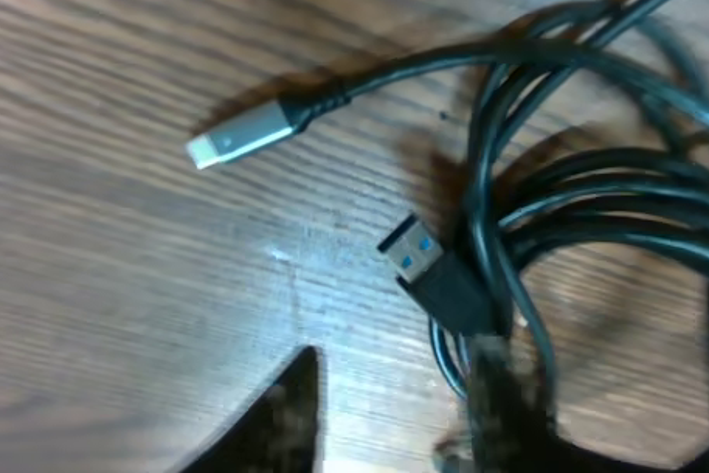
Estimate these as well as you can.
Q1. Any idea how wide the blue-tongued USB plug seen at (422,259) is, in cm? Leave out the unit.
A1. 1.7

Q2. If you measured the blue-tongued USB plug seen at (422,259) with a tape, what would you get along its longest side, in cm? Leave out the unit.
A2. 4.0

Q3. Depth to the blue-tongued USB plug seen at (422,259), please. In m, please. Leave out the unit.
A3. 0.137

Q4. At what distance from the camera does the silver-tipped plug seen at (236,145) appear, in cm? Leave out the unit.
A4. 12.5

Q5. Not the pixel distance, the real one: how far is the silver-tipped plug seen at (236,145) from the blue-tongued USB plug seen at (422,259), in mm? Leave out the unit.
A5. 57

